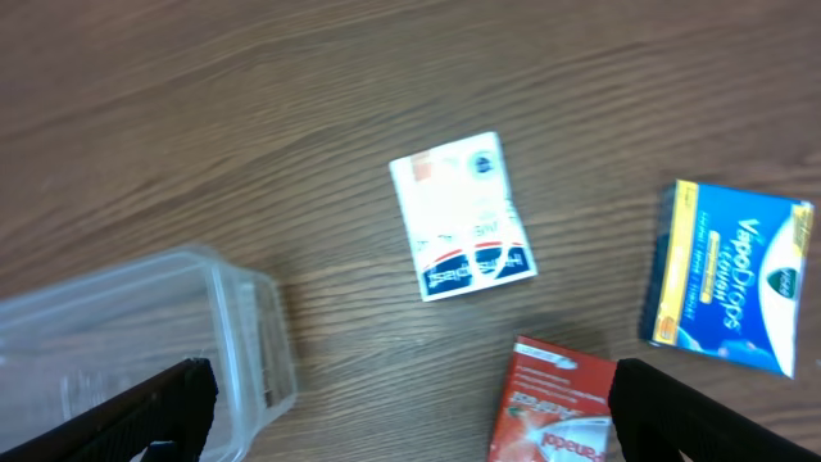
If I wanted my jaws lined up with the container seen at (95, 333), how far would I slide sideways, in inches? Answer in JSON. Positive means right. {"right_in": -10.9}
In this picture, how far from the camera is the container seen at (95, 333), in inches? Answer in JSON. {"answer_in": 14.4}
